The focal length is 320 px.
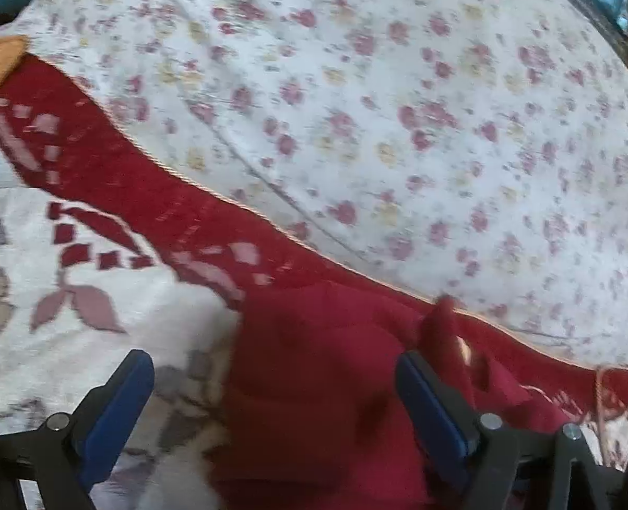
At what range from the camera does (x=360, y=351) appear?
0.195 m

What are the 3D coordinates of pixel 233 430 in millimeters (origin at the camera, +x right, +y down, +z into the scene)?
(-40, 91, 144)

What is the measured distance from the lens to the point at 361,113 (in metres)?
0.325

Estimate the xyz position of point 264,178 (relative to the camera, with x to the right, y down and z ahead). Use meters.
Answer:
(-0.051, -0.081, 0.330)

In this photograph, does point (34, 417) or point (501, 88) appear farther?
point (501, 88)

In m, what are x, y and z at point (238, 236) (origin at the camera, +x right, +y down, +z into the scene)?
(-0.072, -0.018, 0.300)

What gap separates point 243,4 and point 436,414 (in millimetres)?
426

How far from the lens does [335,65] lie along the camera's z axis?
1.049 ft

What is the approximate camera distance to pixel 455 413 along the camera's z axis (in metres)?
0.077

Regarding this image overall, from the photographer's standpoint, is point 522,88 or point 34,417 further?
point 522,88

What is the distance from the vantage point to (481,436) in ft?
0.221

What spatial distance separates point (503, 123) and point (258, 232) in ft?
1.077

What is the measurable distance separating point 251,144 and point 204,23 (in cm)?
17.1

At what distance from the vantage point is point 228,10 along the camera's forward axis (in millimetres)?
296

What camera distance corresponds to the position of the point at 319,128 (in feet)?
1.052

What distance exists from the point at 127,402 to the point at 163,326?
0.118 metres

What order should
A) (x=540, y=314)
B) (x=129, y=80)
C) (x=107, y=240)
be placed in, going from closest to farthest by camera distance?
(x=107, y=240) < (x=129, y=80) < (x=540, y=314)

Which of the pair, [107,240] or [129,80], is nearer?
[107,240]

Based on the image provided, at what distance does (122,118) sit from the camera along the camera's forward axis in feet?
0.984

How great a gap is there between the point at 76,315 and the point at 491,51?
0.505 metres

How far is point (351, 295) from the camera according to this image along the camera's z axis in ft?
0.916

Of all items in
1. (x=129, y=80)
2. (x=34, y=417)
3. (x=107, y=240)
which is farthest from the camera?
(x=129, y=80)

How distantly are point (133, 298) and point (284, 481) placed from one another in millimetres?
164
